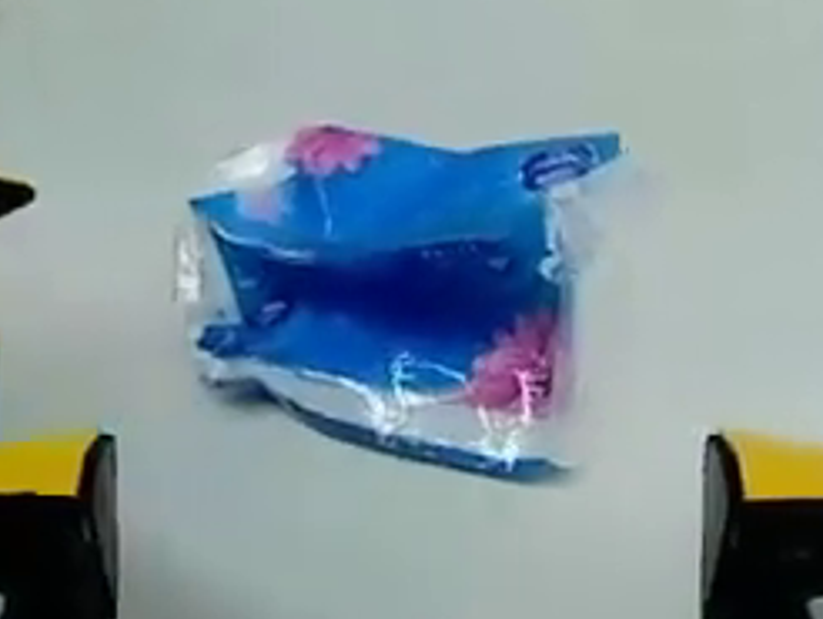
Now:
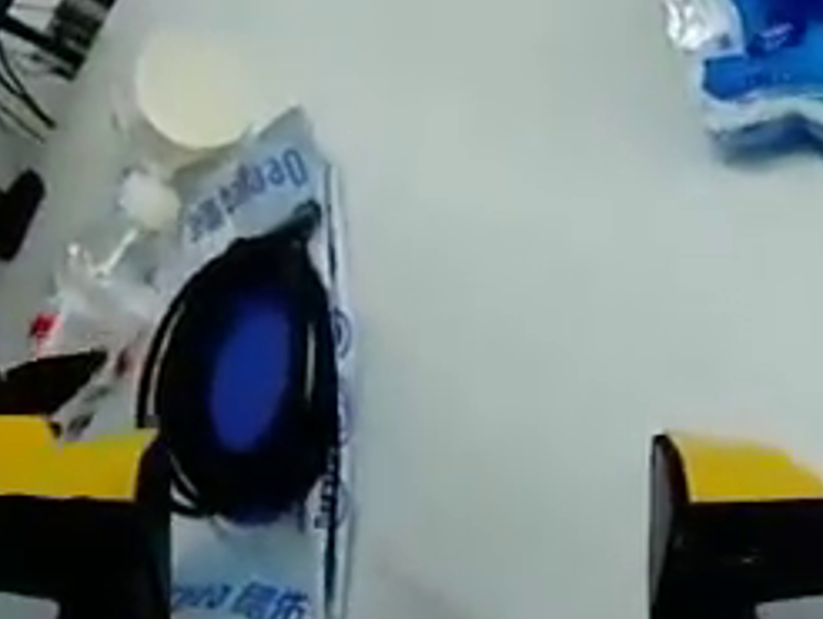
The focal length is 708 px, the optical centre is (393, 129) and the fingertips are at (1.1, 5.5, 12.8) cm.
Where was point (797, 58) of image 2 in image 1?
[274, 334]
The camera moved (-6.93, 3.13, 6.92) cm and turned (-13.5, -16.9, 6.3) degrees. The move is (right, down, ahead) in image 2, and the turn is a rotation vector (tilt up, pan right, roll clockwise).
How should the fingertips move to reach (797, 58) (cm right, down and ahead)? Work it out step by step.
Same point in image 1: (274, 334)
Lens distortion: too large to triangulate
Depth by eye ≈ 15.9 cm
Right of the camera ≈ 10.3 cm
Down from the camera ≈ -1.8 cm
From the fingertips = (right, down, depth) - fingertips = (10.3, -1.8, 15.9) - (1.1, 5.5, 12.8) = (9.2, -7.3, 3.1) cm
Would the fingertips close on that exact spot? no
